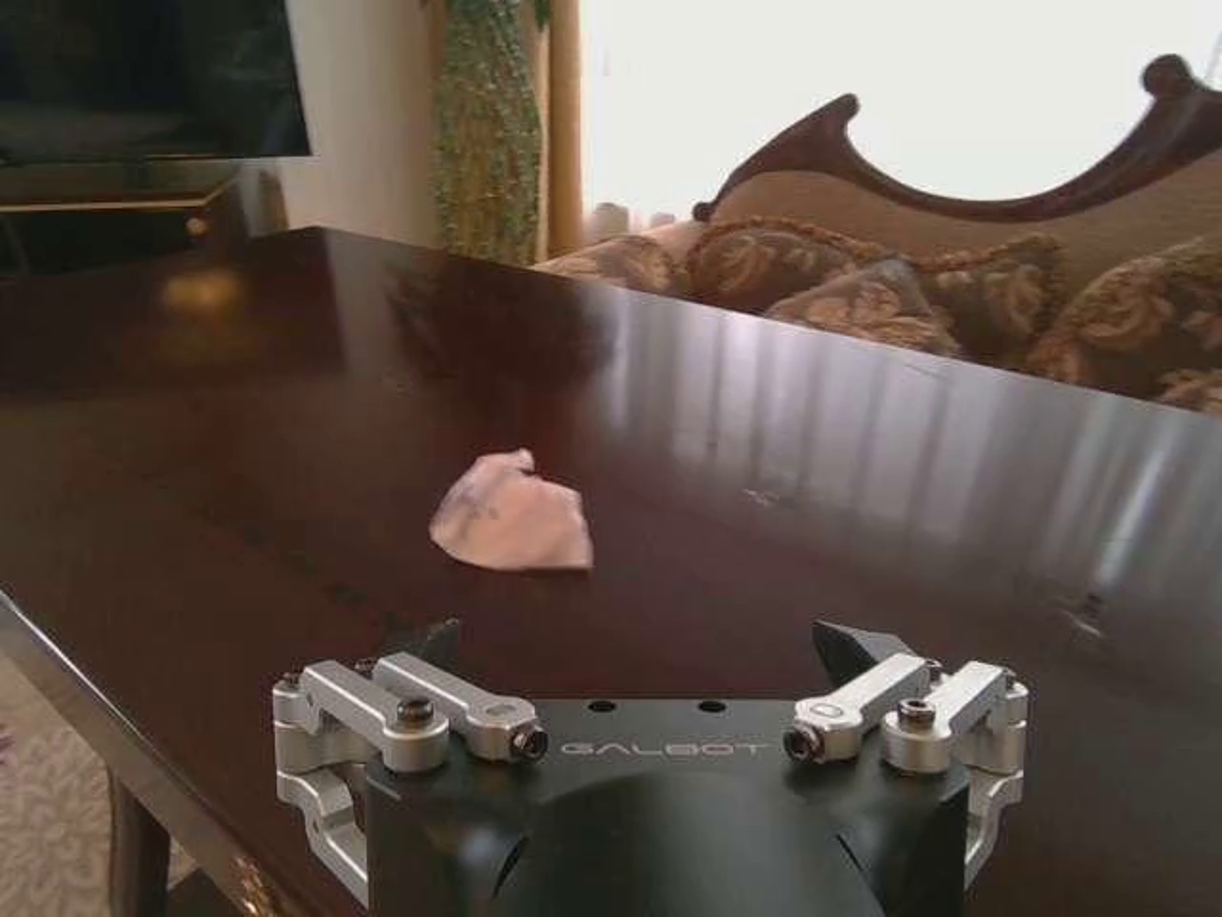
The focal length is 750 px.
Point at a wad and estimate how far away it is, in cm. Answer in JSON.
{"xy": [510, 522], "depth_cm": 27.5}
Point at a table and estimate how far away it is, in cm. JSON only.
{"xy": [900, 478], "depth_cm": 33.2}
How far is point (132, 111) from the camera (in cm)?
198.6
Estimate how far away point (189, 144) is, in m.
2.075
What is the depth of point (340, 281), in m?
0.600
